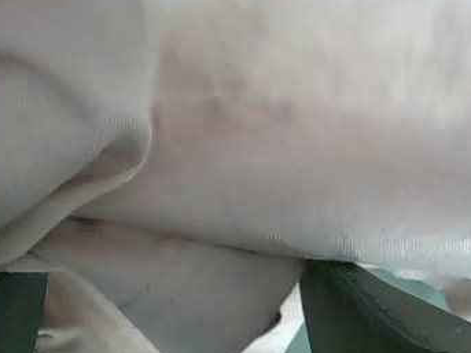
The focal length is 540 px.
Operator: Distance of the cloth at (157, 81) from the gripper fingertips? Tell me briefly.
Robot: 5.2 cm in a straight line.
